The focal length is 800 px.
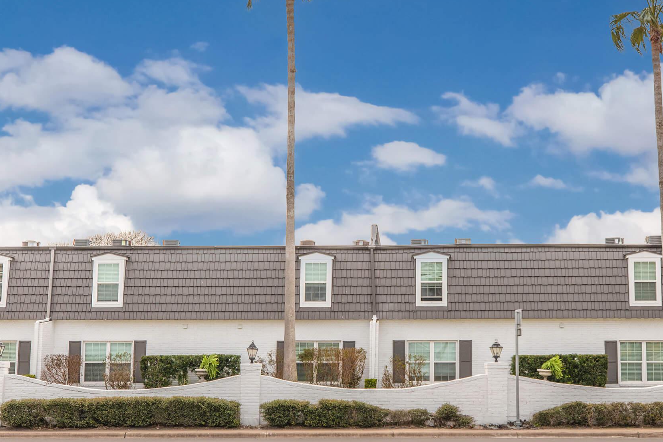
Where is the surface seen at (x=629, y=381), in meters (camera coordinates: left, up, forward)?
(-10.21, -5.52, 26.87)

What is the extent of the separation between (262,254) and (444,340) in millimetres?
7177

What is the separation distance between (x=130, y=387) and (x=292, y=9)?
1349 centimetres

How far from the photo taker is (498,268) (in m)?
27.9

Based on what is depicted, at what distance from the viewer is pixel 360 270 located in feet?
92.7

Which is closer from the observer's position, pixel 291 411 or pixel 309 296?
pixel 291 411

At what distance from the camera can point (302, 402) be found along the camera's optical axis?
2152cm

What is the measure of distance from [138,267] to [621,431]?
17.2 m

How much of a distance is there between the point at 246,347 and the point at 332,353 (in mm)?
3192

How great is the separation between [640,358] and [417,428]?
10.4 m

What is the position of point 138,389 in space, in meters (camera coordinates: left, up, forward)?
(6.07, -5.30, 25.25)

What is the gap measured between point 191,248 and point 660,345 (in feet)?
55.5

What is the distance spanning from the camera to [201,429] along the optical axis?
21.3 m

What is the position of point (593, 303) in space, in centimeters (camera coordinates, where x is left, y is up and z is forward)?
(-908, -286, 2724)

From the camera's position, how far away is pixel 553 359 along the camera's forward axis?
25410 mm

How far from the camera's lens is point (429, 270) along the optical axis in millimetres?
28187

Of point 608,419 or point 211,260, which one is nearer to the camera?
point 608,419

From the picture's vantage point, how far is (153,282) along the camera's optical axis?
28.6 metres

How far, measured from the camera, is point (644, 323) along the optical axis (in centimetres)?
2726

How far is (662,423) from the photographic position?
2135cm

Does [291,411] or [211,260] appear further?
[211,260]
